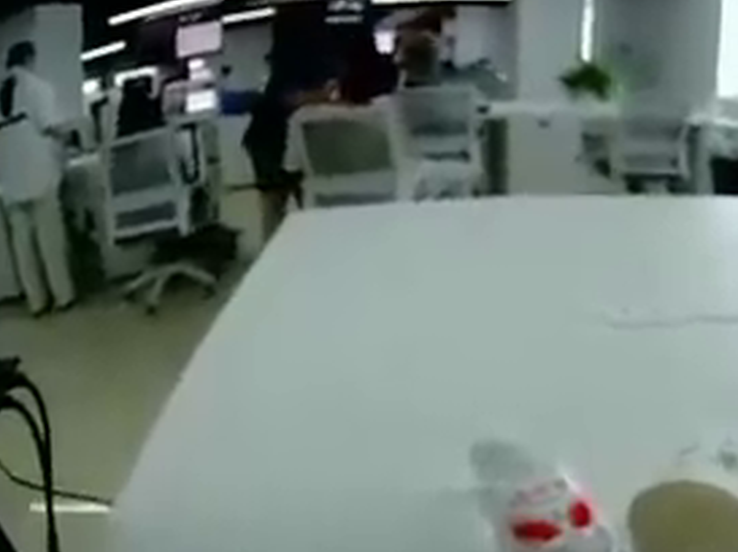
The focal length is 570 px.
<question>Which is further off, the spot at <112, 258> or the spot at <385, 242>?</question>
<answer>The spot at <112, 258>.</answer>
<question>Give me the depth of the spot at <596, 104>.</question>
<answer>10.7 ft.</answer>
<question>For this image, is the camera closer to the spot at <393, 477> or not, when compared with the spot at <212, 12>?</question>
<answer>Yes.</answer>
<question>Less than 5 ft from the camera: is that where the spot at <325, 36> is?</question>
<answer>No.</answer>
